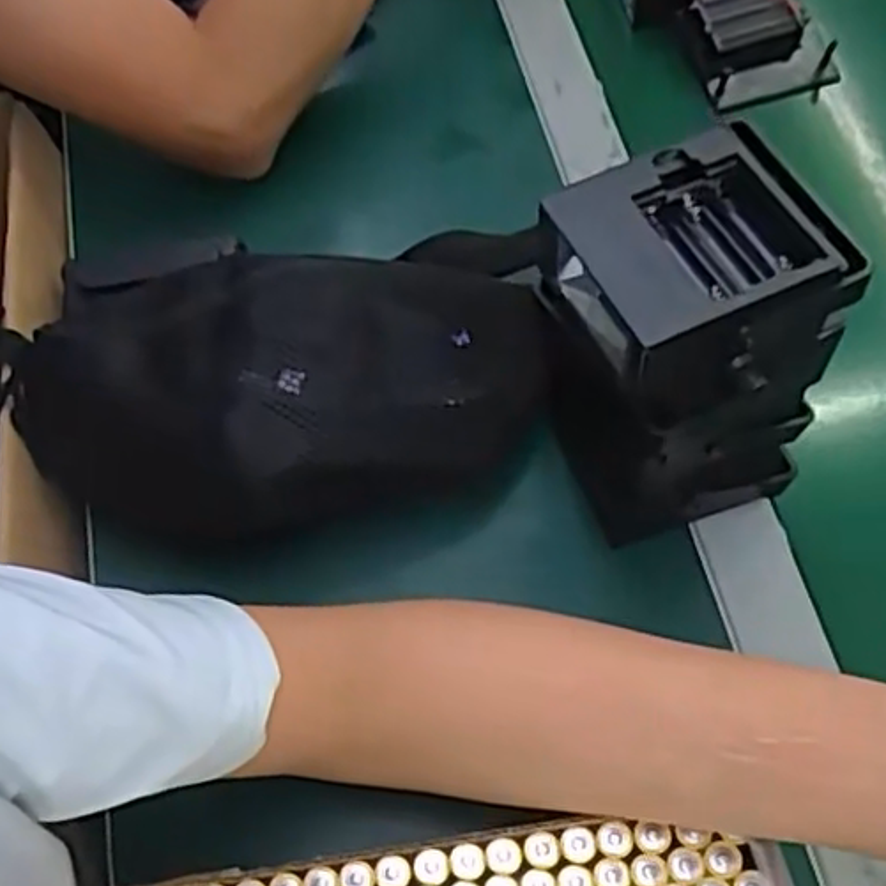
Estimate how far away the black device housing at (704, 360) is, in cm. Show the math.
Endpoints: (706, 129), (704, 518)
Actual size: about 16.7 cm
Size in pixels = sqrt((706 - 704)^2 + (518 - 129)^2) = 389 px
Focal length: about 1030 px
Depth = focal length * actual size / size in pixels = 1030 * 16.7 / 389 = 44.2 cm
